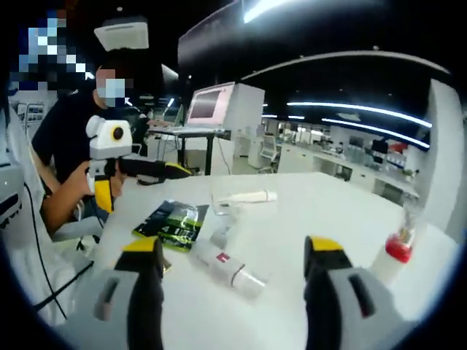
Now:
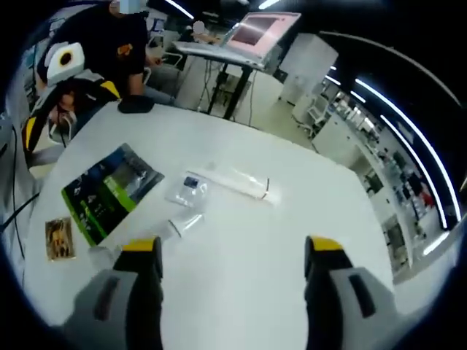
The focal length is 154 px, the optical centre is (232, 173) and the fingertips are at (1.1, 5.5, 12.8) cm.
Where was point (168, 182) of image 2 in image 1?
[212, 207]
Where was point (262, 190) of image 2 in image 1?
[265, 196]
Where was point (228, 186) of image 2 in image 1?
[245, 200]
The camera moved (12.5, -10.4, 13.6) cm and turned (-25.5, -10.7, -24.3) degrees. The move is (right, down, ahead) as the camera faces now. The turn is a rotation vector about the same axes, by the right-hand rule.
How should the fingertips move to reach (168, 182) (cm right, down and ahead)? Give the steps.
Same point in image 1: (212, 207)
Lens distortion: small
Without the rotation = (212, 207) rotated by (25.5, 10.7, 24.3) degrees = (243, 134)
Disparity in x = 243 - 168 = 75 px
Pixels from centre = 243 - 232 = 11 px
Depth = (focal length * move right - pixels from centre * move ahead) / disparity = (154 * 12.5 - 11 * 13.6) / 75 = (1925 - 149.6) / 75 = 1775.4 / 75 = 23.7 cm
Right of the camera: about -10.6 cm
Down from the camera: about 1.5 cm
From the fingertips = (right, down, depth) - fingertips = (-10.6, 1.5, 23.7) - (1.1, 5.5, 12.8) = (-11.7, -4.0, 10.9) cm
Between the fingers? no
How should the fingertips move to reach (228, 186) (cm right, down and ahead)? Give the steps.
Same point in image 1: (245, 200)
Lens distortion: small
Without the rotation = (245, 200) rotated by (25.5, 10.7, 24.3) degrees = (277, 141)
Disparity in x = 277 - 228 = 49 px
Pixels from centre = 277 - 232 = 45 px
Depth = (focal length * move right - pixels from centre * move ahead) / disparity = (154 * 12.5 - 45 * 13.6) / 49 = (1925 - 612) / 49 = 1313 / 49 = 26.8 cm
Right of the camera = (x - centre x) * depth / focal length = (228 - 232) * 26.8 / 154 = -0.7 cm
Down from the camera = (y - centre y) * depth / focal length = (186 - 173) * 26.8 / 154 = 2.3 cm
From the fingertips = (right, down, depth) - fingertips = (-0.7, 2.3, 26.8) - (1.1, 5.5, 12.8) = (-1.8, -3.2, 14.0) cm
Between the fingers? no
